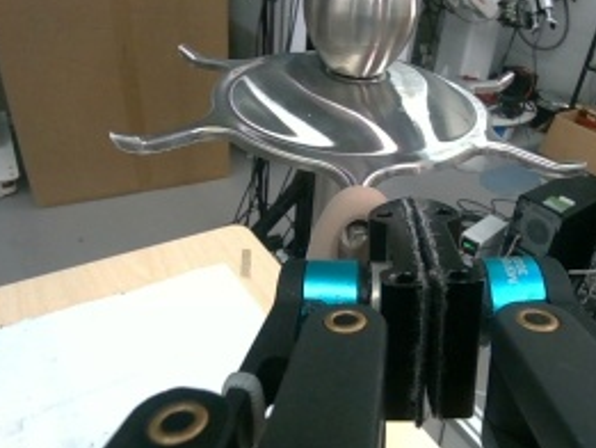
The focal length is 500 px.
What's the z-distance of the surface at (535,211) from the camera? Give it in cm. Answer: 145.6 cm.
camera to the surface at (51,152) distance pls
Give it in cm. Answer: 182.2 cm.
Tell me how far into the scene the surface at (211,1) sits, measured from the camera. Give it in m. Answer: 1.757 m.
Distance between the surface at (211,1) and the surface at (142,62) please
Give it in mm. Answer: 318 mm.
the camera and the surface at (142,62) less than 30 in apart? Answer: No.
